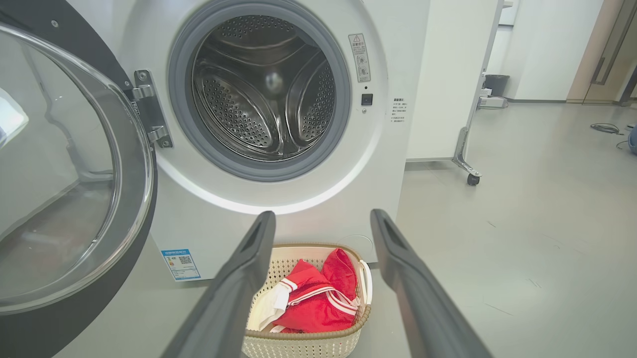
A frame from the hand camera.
Can you see whether the surface at (523, 168) or the surface at (333, 135) is farther from the camera?
1. the surface at (333, 135) 2. the surface at (523, 168)
2
From the camera's point of view, which is nearer: the surface at (506, 218) or the surface at (331, 175)?
1. the surface at (331, 175) 2. the surface at (506, 218)
1
Which object lies further away from the lens, the surface at (104, 300) or the surface at (477, 78)?
1. the surface at (104, 300) 2. the surface at (477, 78)
2
From this vantage point, how far off is the surface at (324, 213)?
1. 190.7 inches 2. 23.5 inches 3. 95.0 inches 4. 47.3 inches
2
Give an estimate of the distance between the surface at (523, 168) and the surface at (477, 78).
1. 21.9 inches 2. 205.7 inches 3. 46.2 inches 4. 97.5 inches
1
What's the 3D distance the surface at (104, 300) to the surface at (324, 213)?
1. 7.7 inches 2. 16.9 inches 3. 3.5 inches 4. 1.6 inches
2
